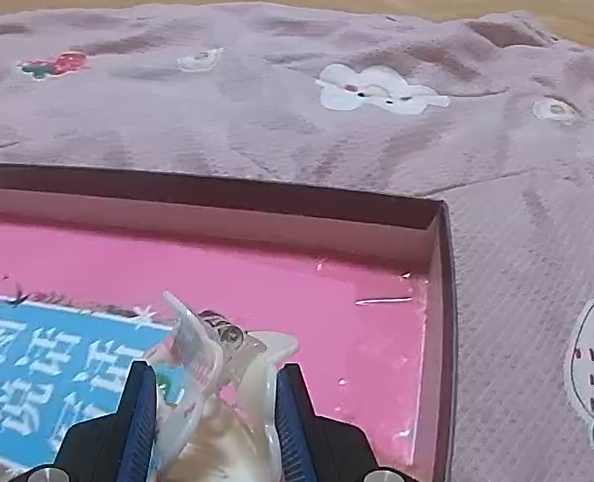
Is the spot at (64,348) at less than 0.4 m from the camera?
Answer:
Yes
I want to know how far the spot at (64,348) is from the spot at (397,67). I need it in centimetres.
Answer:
Roughly 31.2 cm.
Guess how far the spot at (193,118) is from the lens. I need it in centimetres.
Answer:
Around 35.4 cm.
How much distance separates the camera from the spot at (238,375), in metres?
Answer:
Somewhere near 0.135 m.
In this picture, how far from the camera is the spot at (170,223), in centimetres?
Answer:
About 27.6 cm.
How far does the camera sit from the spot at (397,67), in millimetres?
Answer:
Looks like 398 mm.
